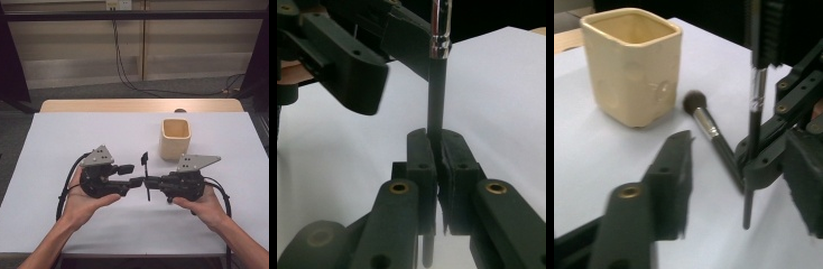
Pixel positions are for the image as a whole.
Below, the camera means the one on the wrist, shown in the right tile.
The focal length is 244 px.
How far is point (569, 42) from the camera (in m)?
0.445
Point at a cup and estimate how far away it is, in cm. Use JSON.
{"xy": [632, 64], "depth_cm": 22.9}
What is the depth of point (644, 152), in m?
0.269
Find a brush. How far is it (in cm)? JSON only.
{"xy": [753, 112], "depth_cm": 11.3}
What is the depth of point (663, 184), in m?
0.071
